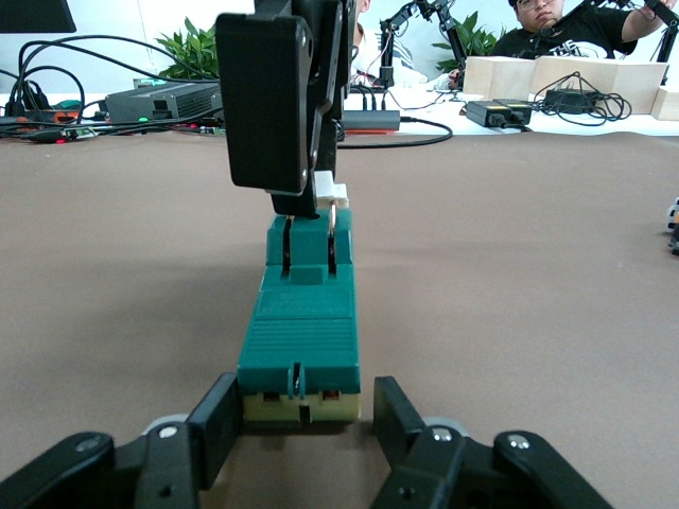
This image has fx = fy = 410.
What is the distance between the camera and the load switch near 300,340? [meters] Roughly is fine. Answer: 0.15 meters.
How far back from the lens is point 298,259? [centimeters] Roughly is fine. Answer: 20 centimeters.
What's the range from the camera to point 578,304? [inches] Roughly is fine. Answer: 9 inches.
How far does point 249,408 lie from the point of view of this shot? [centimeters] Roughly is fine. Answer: 15 centimeters.
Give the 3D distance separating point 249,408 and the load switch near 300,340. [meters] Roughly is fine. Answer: 0.03 meters.
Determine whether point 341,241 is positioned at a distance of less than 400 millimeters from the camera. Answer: Yes.
